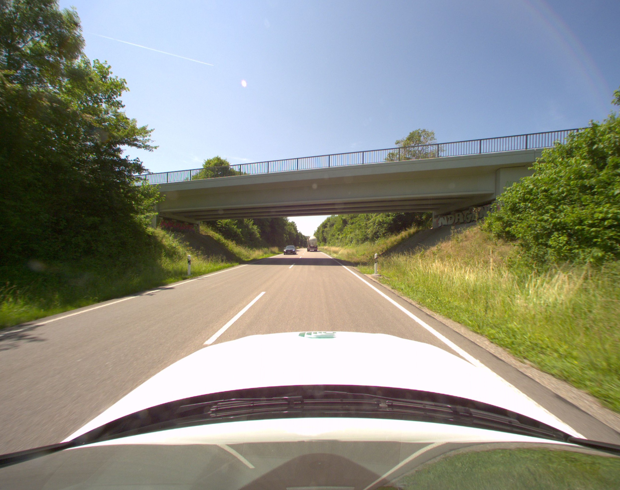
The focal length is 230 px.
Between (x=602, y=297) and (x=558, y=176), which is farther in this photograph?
(x=558, y=176)

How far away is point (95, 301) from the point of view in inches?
257

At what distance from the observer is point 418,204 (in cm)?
2134

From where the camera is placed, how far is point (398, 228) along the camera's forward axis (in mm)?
28469

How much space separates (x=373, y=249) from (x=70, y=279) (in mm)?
24334

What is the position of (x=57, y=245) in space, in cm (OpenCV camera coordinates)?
(-1114, 9, 1005)

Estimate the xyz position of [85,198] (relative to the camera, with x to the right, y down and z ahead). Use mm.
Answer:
(-11639, -2267, 11828)

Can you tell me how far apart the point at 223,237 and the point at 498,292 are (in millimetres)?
31929

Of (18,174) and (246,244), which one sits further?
(246,244)

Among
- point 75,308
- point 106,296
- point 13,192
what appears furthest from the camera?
point 13,192

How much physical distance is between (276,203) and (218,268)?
740cm

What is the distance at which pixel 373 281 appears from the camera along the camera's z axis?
9.50 meters

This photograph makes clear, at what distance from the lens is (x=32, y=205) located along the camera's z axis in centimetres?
874

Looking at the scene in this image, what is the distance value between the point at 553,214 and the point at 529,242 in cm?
121

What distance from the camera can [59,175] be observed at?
9936mm

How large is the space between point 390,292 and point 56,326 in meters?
7.93

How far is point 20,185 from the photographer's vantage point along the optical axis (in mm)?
8839

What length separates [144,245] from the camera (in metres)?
16.6

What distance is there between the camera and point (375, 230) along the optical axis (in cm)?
3138

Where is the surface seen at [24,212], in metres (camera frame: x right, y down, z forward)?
(-11.23, -1.20, 9.00)

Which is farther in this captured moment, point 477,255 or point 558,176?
point 477,255

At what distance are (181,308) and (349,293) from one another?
180 inches

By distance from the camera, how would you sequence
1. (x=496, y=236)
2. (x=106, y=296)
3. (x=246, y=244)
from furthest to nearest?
(x=246, y=244) → (x=496, y=236) → (x=106, y=296)
